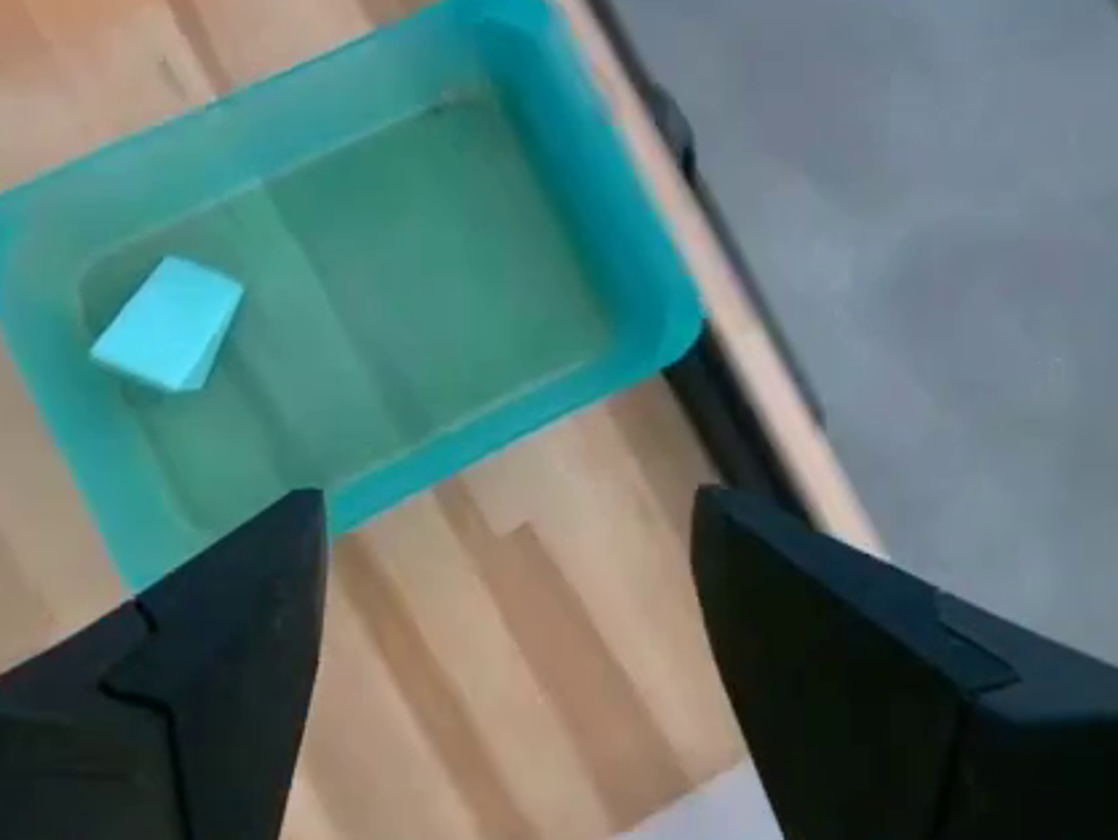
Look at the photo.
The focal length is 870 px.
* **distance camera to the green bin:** 270 millimeters
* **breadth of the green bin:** 189 millimeters
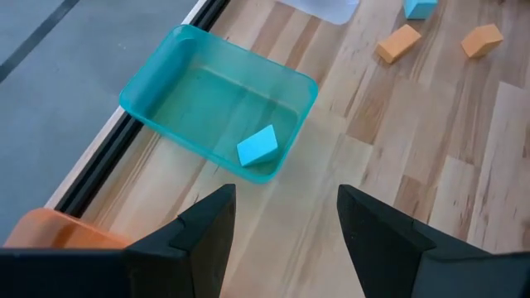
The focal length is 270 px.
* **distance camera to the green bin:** 347 millimeters
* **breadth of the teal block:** 33 millimeters
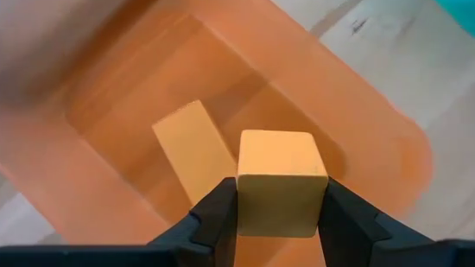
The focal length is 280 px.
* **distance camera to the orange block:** 90 millimeters
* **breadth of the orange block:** 29 millimeters
